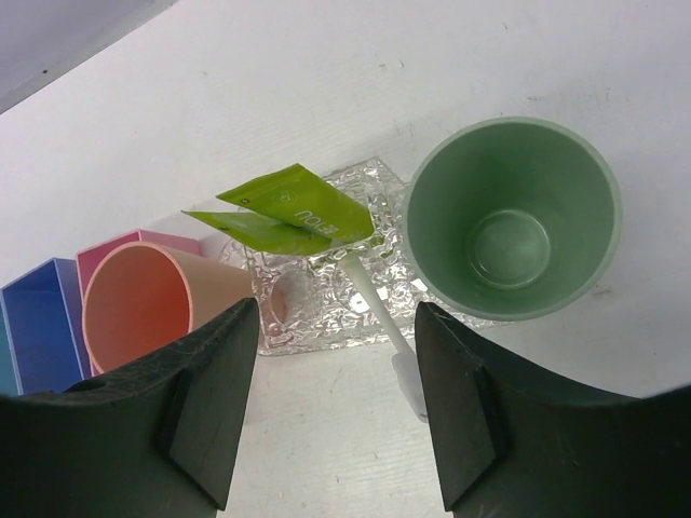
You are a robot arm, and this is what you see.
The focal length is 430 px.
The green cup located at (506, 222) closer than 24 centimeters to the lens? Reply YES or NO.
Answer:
NO
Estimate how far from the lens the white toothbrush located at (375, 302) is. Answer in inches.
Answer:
12.9 inches
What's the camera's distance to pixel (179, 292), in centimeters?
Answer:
32.2 centimeters
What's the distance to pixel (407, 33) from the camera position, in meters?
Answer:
0.339 meters
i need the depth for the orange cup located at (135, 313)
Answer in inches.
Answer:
11.4 inches
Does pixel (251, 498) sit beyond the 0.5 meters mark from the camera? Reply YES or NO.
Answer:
NO
